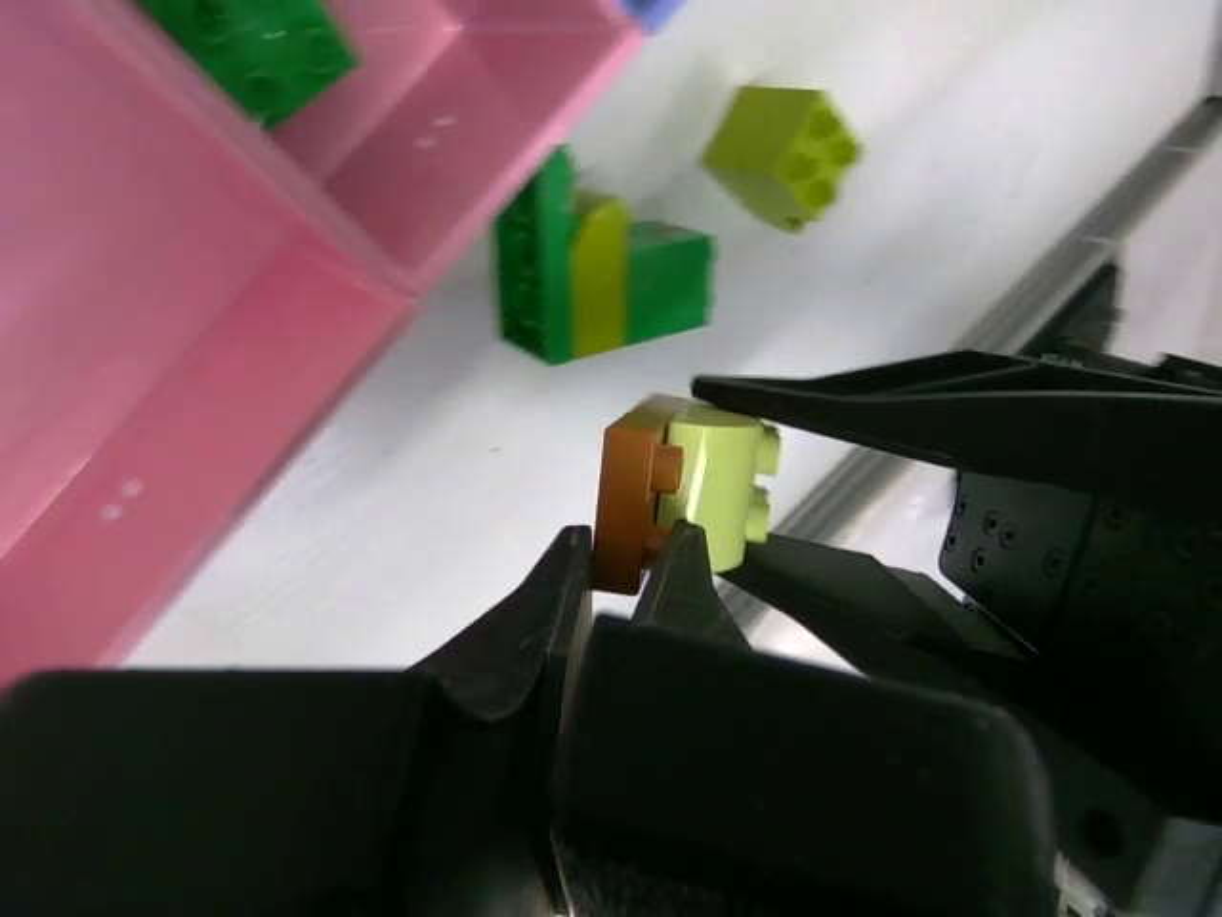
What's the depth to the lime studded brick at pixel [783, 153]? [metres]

0.248

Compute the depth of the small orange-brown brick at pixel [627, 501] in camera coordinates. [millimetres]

140

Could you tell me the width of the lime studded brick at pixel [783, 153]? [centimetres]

4.9

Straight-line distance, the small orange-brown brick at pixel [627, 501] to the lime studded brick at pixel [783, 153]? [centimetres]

16.4

